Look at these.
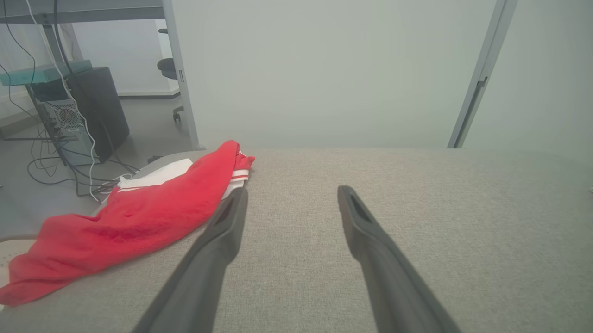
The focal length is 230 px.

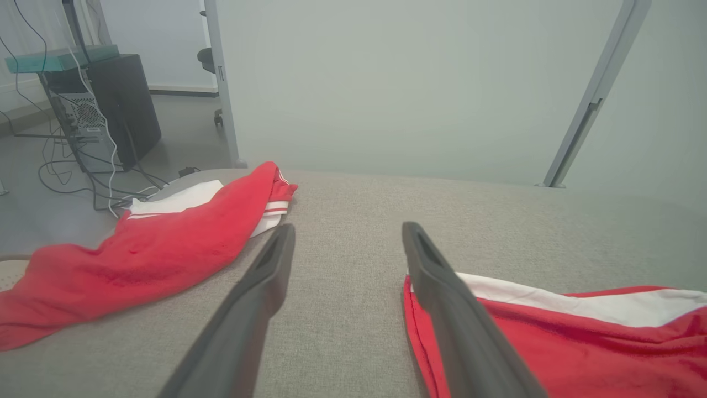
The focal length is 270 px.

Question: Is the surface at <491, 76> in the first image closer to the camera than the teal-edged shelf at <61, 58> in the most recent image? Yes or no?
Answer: yes

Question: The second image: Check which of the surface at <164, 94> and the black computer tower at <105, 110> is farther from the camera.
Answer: the surface at <164, 94>

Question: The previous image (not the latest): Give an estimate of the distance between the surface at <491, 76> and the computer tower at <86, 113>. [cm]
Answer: 180.3cm

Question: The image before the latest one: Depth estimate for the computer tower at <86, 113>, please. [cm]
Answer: 114.7cm

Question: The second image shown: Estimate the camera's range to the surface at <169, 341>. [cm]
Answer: 23.5cm

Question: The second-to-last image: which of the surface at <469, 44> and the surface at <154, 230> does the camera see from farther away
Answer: the surface at <469, 44>

